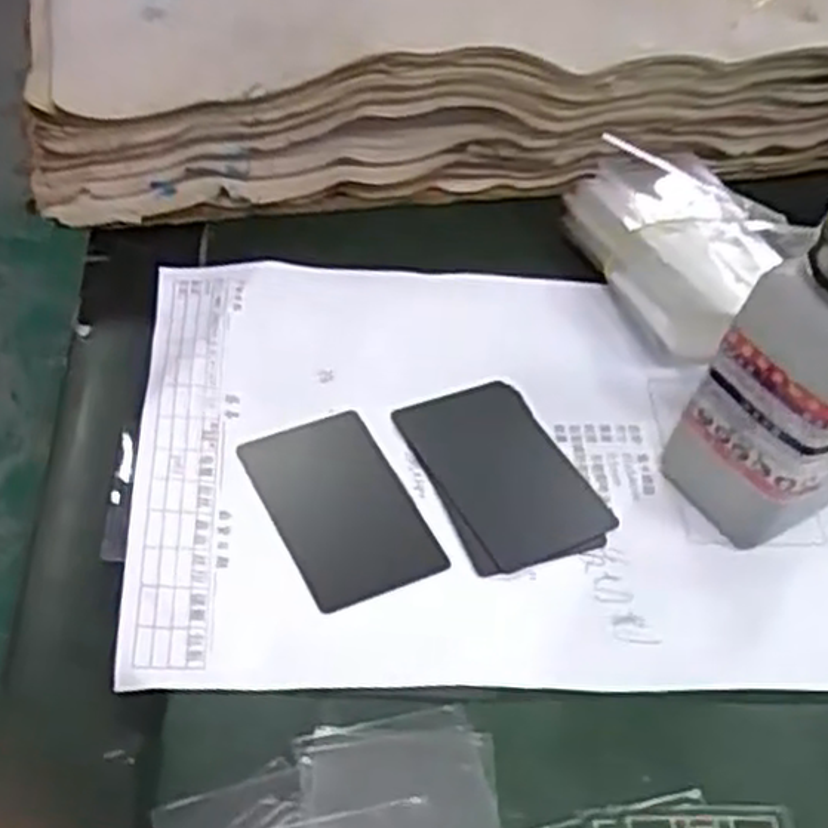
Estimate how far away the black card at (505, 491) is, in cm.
41.3
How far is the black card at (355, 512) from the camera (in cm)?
40.1
